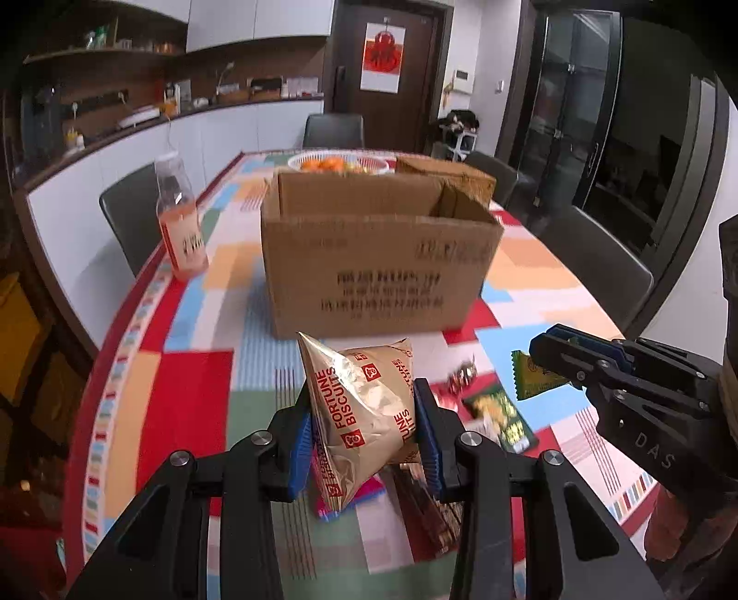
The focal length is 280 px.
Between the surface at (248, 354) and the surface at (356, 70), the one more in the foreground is the surface at (248, 354).
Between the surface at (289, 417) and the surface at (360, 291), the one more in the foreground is the surface at (289, 417).
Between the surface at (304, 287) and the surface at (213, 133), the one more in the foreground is the surface at (304, 287).
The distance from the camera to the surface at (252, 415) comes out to 24.7 cm.
